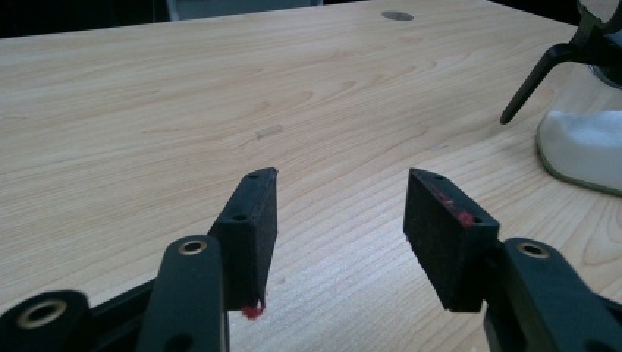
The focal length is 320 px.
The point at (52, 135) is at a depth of 217 millimeters.
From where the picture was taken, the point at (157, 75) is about 291 millimeters away.
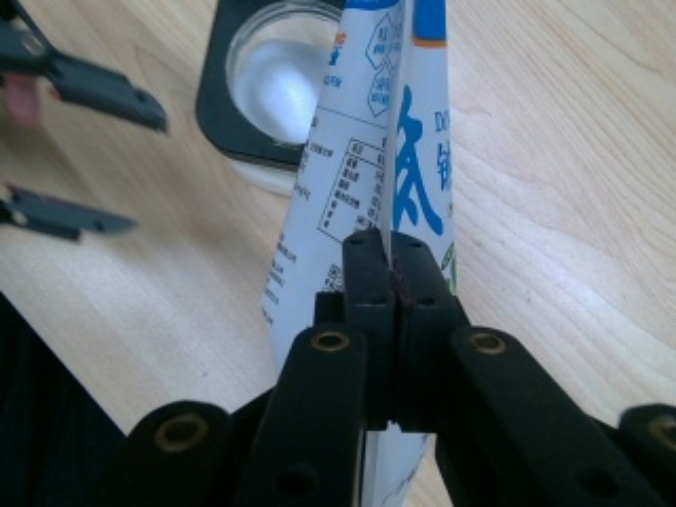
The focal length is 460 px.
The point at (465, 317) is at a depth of 83 millimeters.
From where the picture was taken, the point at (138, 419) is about 245 millimeters away.
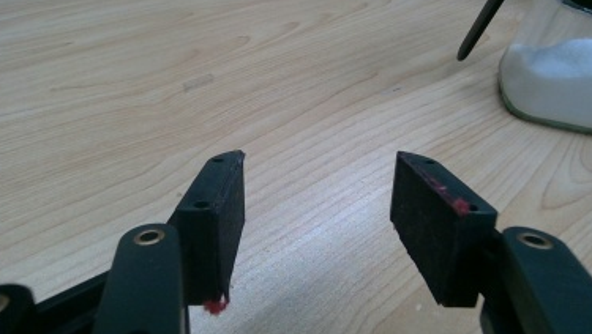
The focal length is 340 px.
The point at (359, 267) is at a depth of 141 millimeters.
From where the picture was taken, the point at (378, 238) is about 150 millimeters away.
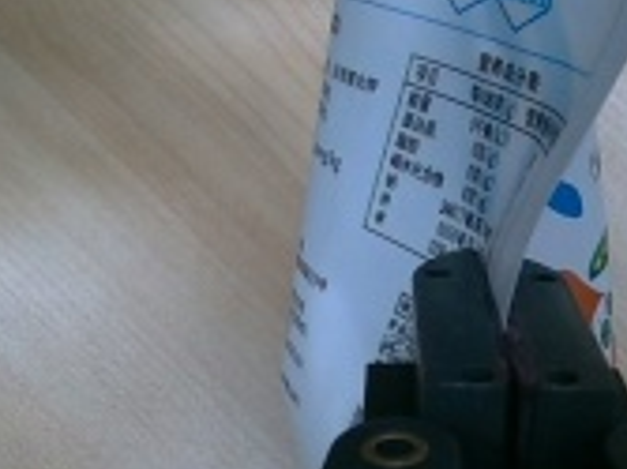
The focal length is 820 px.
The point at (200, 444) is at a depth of 221 millimeters.
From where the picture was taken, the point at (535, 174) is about 92 millimeters away.
